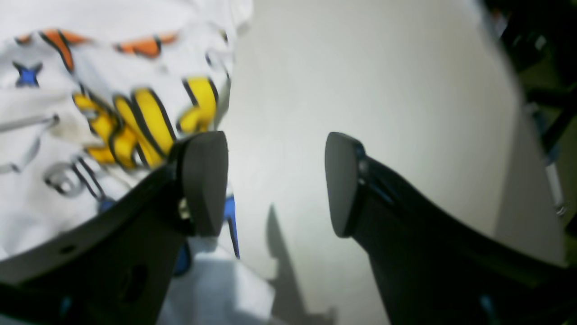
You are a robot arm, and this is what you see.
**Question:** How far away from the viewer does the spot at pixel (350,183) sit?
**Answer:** 8.7 centimeters

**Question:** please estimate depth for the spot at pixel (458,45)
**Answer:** 37.5 centimeters

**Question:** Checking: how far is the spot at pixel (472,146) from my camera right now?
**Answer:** 33.0 centimeters

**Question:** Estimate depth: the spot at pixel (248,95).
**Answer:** 26.4 centimeters

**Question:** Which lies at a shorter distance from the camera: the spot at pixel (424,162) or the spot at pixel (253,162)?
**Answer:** the spot at pixel (253,162)

